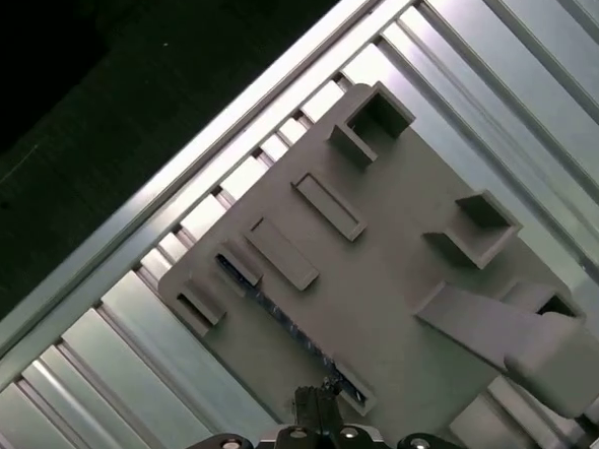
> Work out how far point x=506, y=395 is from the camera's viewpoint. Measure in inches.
Estimated at 11.5 inches.
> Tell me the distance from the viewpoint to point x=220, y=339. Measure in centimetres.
Approximately 28.1 centimetres.
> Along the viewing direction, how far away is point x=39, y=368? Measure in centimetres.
I'd say 28.1 centimetres.
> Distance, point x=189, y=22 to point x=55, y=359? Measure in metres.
Estimated: 1.051 metres.
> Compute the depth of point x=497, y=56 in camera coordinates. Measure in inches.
Maybe 11.7 inches.
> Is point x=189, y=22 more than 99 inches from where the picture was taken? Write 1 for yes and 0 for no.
0
